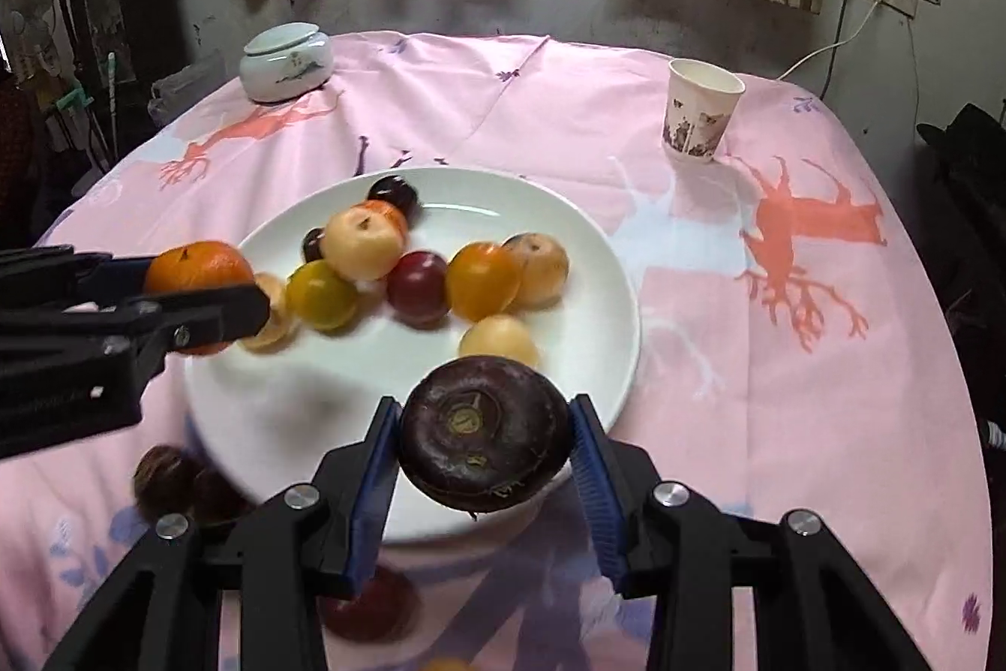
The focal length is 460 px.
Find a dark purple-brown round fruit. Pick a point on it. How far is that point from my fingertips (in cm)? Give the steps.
Where the fingertips would meet: pixel (492, 419), depth ≈ 12.9 cm
Dark purple-brown round fruit: pixel (487, 432), depth ≈ 10.3 cm
Ahead = object depth − fingertip depth = 10.3 − 12.9 = -2.6 cm
Right of the fingertips ≈ -0.1 cm
Down from the fingertips ≈ -0.4 cm
Straight-line distance = √(ahead² + right² + down²) = √((-2.6)² + (-0.1)² + (-0.4)²) = 2.6 cm
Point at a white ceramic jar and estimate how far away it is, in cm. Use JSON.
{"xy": [288, 60], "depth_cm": 49.7}
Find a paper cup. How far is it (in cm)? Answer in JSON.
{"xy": [704, 94], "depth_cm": 32.8}
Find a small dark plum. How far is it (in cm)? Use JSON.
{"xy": [391, 188], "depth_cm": 30.6}
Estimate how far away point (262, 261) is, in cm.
28.4
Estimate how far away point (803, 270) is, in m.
0.277
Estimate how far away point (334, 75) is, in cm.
57.4
